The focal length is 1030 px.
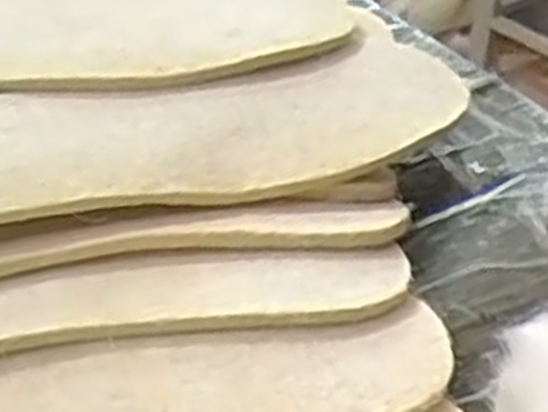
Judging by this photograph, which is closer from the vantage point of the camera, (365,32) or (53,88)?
(53,88)

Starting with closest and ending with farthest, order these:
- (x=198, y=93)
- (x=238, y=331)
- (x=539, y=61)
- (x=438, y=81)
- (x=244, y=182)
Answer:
(x=238, y=331)
(x=244, y=182)
(x=198, y=93)
(x=438, y=81)
(x=539, y=61)

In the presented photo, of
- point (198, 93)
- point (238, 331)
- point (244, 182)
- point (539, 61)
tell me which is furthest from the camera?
point (539, 61)

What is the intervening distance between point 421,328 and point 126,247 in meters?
0.097

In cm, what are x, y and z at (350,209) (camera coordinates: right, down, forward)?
(2.6, 0.1, 35.4)

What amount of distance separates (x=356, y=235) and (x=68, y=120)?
10.9 cm

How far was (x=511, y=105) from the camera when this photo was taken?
0.456 m

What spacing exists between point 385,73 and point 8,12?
0.503 ft

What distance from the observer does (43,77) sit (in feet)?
1.215

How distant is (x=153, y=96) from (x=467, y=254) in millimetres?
128

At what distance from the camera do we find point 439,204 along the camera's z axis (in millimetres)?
402

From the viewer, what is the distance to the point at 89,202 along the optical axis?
32.9 centimetres

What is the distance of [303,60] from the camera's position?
406 millimetres

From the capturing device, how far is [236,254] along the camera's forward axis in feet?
1.093

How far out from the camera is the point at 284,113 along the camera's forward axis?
37.8cm

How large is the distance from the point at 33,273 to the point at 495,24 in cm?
181.6

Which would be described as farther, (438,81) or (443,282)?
(438,81)

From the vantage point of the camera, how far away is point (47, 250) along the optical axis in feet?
1.065

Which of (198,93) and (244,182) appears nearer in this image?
(244,182)

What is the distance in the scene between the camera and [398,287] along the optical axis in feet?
1.079

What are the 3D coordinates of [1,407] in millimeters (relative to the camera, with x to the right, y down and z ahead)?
(-78, 58, 287)

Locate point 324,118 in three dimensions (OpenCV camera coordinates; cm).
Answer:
(1.8, -3.2, 37.9)

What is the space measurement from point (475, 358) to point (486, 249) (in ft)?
0.175
